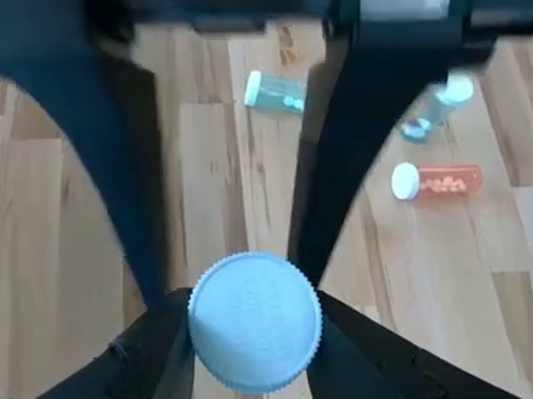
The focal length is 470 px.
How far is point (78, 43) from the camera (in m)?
0.101
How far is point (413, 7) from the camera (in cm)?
10.7
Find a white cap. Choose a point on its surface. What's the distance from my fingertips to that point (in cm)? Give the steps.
Where the fingertips would meet: pixel (256, 312), depth: about 11.0 cm
White cap: pixel (254, 303), depth: about 8.6 cm
Forward = object depth - fingertip depth = 8.6 - 11.0 = -2.4 cm
Right of the fingertips: about -0.3 cm
Down from the fingertips: about -0.6 cm
Total distance = sqrt(forward^2 + right^2 + down^2) = sqrt((-2.4)^2 + (-0.3)^2 + (-0.6)^2) = 2.5 cm
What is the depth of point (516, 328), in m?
0.336
